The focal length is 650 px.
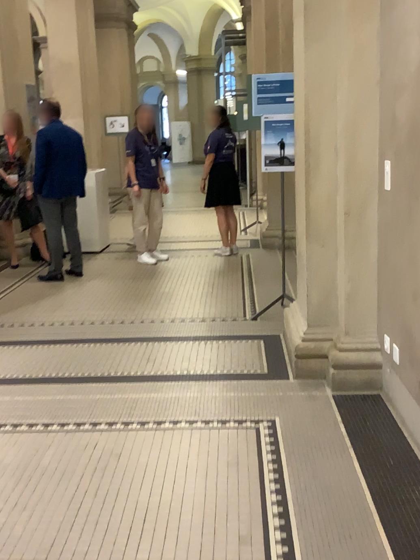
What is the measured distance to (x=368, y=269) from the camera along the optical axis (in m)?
3.52

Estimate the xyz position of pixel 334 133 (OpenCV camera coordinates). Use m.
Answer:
(0.67, -0.78, 3.44)

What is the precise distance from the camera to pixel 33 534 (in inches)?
94.0

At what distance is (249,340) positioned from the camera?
4287 millimetres

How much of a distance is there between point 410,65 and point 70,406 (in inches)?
92.5

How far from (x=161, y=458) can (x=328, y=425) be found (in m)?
0.83

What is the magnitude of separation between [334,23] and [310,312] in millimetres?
1606

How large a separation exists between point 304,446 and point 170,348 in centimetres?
144

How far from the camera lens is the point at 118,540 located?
2.34 meters

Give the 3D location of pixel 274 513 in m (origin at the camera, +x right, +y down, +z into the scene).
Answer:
(0.23, 0.85, 2.47)

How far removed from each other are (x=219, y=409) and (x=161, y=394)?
39cm

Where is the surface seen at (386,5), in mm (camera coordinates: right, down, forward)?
(815, -1264, 2934)

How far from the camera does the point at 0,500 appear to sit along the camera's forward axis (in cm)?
261

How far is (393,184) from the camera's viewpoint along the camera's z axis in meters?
3.06

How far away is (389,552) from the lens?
2234mm

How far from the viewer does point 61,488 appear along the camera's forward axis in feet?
8.83

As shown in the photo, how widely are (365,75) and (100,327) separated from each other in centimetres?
256

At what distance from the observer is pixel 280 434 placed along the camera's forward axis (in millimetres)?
3101
